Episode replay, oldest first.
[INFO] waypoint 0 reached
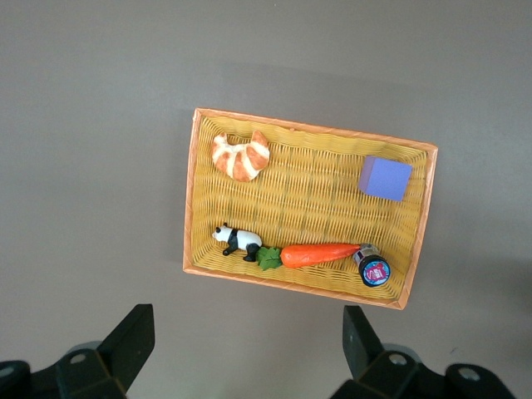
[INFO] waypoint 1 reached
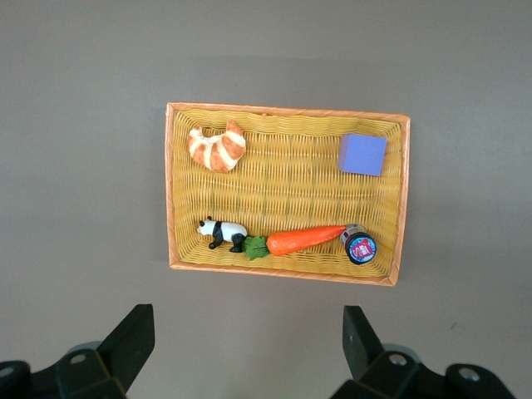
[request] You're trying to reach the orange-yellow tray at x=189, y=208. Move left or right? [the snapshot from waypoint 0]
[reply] left
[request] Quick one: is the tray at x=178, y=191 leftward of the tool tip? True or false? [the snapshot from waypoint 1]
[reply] True.
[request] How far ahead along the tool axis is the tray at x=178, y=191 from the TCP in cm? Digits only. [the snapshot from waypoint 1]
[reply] 41
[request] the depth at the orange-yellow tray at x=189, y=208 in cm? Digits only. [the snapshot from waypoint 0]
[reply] 55
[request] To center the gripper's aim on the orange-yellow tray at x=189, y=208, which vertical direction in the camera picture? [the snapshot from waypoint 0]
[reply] up
